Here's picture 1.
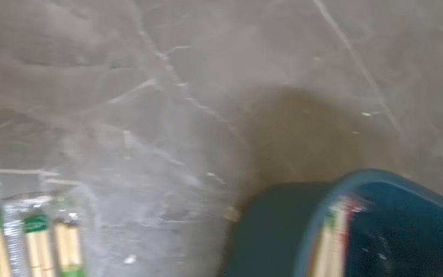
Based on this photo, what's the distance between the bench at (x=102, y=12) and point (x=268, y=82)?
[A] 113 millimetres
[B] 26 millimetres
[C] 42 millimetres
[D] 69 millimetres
[A]
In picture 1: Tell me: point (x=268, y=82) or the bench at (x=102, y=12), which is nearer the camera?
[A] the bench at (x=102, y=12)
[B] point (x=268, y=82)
[A]
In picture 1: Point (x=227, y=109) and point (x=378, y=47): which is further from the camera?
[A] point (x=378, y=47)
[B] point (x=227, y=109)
[A]
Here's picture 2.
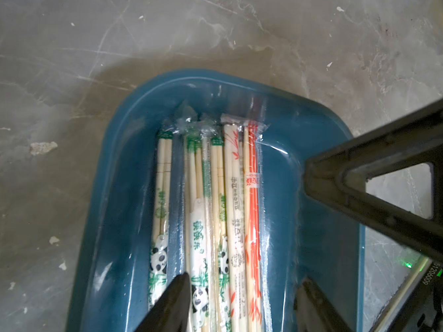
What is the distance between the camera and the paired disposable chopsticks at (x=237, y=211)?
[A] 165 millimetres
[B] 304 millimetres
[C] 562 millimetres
[A]
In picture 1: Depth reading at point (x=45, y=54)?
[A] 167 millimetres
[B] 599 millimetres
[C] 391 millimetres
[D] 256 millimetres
[A]
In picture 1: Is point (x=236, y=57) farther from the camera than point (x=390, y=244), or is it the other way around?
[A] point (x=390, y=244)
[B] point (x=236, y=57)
[A]
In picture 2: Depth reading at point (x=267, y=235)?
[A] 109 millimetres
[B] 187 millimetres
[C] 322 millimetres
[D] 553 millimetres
[B]
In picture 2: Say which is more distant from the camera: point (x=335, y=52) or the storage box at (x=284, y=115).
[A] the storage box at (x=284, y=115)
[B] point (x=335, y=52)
[B]
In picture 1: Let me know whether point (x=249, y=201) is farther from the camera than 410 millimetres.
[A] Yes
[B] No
[B]
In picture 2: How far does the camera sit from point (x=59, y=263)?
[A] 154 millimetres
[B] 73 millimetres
[A]
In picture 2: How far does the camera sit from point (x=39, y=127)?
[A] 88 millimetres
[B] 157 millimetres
[B]
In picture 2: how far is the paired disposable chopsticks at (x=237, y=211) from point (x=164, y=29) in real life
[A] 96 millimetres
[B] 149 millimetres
[B]
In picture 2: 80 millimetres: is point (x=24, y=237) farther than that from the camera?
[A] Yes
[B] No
[A]
